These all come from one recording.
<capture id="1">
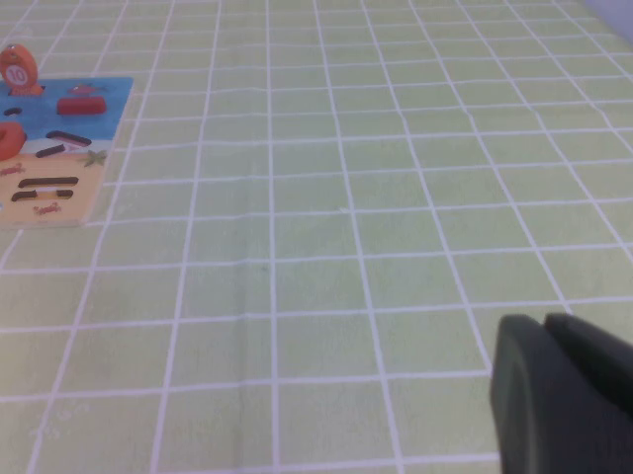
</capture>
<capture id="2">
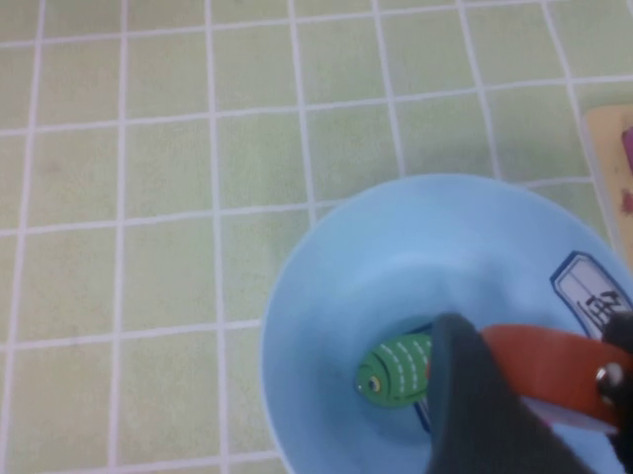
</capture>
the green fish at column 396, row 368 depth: 212 millimeters.
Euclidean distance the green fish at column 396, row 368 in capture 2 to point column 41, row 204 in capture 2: 161 millimeters.
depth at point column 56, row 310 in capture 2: 235 millimeters.
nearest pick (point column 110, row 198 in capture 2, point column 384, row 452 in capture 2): Point column 384, row 452 in capture 2.
